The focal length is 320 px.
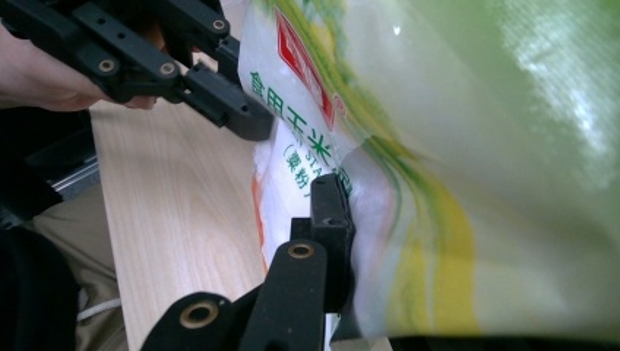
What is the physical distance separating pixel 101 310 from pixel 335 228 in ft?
1.112

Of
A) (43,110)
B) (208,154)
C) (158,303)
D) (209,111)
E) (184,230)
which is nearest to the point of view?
(209,111)

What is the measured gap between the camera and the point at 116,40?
12.9cm

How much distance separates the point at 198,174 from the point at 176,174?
2.1 centimetres

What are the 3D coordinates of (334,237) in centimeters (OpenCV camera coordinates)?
(0.6, 1.5, 7.9)

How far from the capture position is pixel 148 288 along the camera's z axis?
213mm

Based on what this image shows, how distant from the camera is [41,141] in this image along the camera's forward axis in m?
1.073

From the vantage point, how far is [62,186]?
4.004 ft

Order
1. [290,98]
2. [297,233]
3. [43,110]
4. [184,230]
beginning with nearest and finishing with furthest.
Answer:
[297,233] < [290,98] < [184,230] < [43,110]

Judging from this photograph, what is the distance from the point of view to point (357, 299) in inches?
3.02

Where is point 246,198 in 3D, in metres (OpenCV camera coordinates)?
(-0.047, 0.017, 0.235)

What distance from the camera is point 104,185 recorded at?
10.77 inches

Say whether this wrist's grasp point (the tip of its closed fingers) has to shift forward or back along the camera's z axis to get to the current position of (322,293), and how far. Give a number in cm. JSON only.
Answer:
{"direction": "back", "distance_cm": 5.3}

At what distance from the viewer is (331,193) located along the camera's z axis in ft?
0.303

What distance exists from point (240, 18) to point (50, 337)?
334mm

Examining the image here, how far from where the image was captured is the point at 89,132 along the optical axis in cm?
120.1

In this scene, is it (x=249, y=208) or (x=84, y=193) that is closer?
(x=249, y=208)

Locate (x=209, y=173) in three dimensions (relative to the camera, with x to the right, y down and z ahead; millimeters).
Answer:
(-80, -2, 256)

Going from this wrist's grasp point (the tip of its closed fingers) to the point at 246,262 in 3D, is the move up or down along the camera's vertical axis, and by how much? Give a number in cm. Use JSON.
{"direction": "down", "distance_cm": 5.0}

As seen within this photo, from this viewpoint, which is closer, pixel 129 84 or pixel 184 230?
pixel 129 84

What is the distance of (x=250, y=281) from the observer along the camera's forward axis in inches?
7.88

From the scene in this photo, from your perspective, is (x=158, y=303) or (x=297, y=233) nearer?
(x=297, y=233)

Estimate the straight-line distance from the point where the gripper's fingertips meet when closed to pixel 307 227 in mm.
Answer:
25

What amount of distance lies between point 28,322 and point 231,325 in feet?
1.061

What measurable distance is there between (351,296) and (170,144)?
0.252m

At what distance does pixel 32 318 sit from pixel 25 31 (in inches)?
10.23

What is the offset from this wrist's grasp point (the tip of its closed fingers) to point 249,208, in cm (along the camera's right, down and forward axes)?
(-5.2, 1.7, 11.8)
